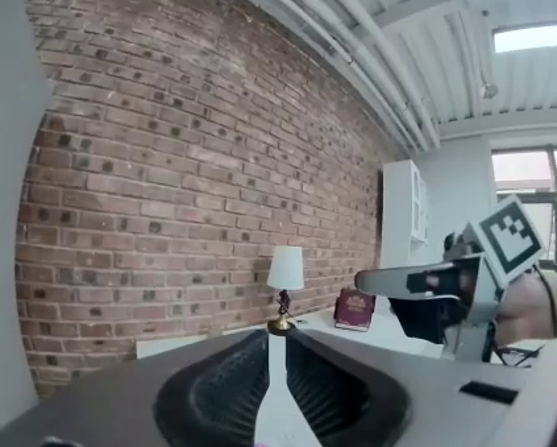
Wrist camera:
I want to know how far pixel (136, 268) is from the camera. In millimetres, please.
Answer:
562 mm
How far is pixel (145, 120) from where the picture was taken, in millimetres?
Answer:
573 mm
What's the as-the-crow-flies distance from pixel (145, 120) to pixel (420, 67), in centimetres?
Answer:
241.0 cm
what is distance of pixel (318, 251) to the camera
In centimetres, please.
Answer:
115.1 cm
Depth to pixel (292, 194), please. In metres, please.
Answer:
1.021 m
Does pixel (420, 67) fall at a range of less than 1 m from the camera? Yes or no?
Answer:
no
